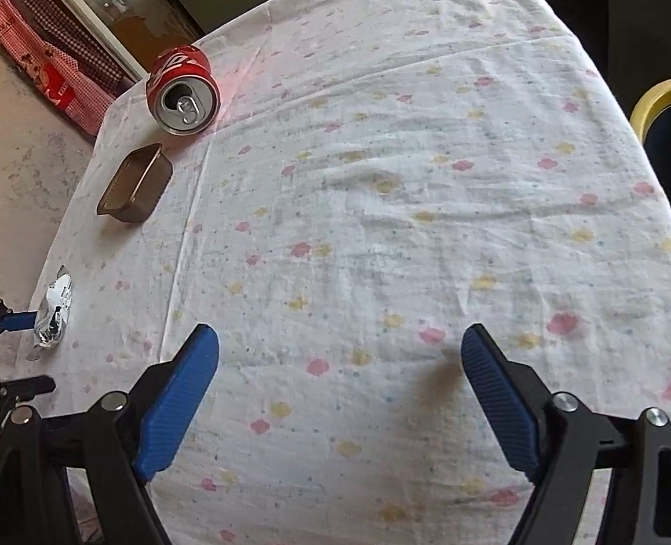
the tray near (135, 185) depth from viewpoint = 26.7 centimeters
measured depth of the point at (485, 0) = 21.0 centimeters
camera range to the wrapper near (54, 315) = 24.9 centimeters
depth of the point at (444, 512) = 10.1 centimeters
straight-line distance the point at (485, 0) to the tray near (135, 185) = 33.9 centimeters
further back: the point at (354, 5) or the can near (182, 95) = The point at (354, 5)
